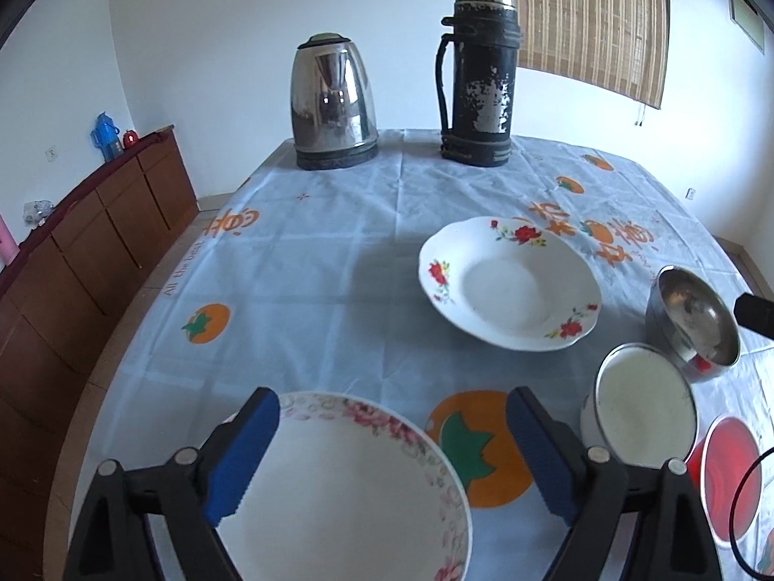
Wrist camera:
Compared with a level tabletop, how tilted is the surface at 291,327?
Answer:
0°
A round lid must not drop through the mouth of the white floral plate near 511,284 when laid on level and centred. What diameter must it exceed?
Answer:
163 mm
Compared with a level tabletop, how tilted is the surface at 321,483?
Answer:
5°
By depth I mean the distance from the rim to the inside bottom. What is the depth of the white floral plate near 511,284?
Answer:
28 mm
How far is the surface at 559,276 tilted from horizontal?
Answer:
33°
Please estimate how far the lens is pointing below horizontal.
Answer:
46°
